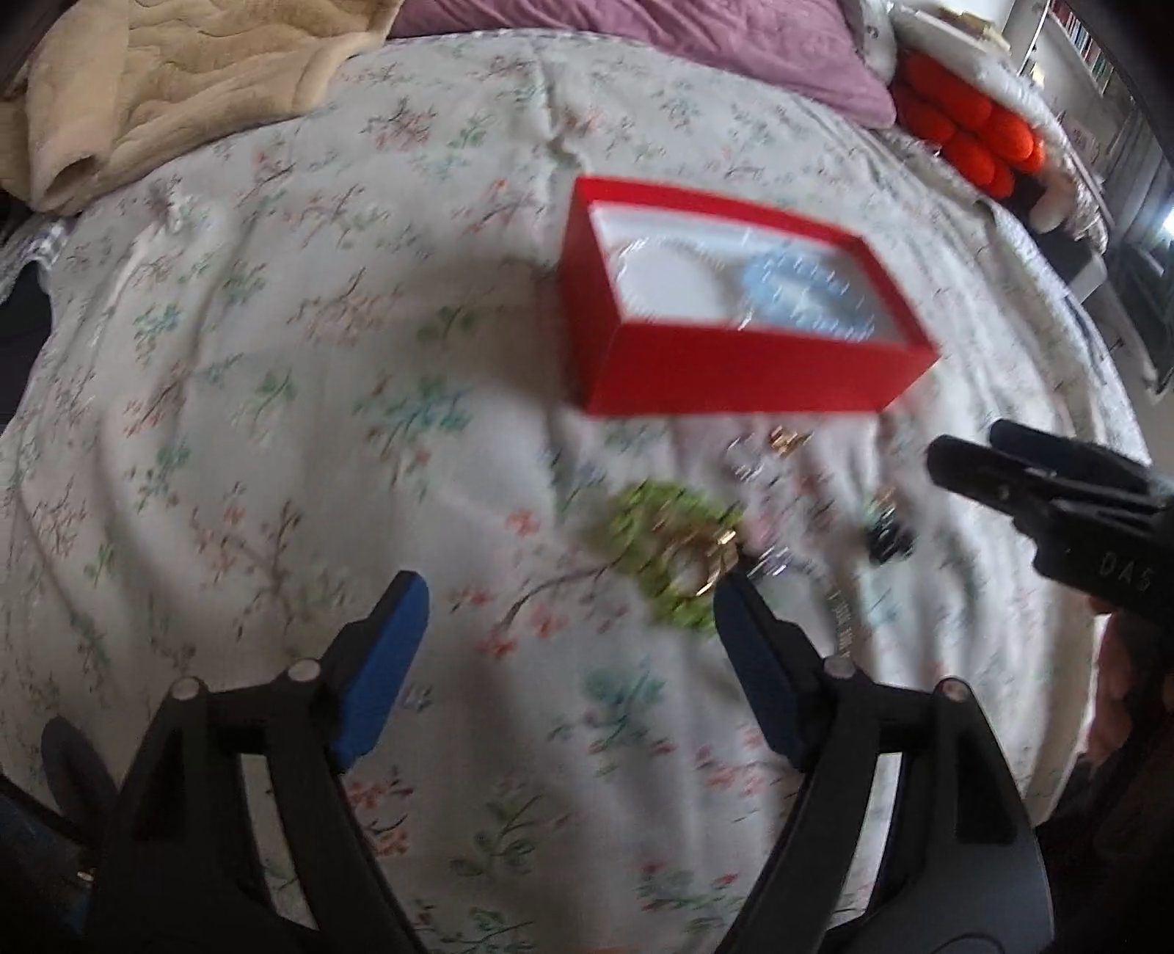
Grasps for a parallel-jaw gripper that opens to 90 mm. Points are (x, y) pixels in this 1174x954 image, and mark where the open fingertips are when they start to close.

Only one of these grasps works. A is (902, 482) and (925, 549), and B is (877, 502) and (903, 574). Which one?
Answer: B

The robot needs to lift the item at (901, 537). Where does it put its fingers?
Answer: [[871, 500], [903, 579]]

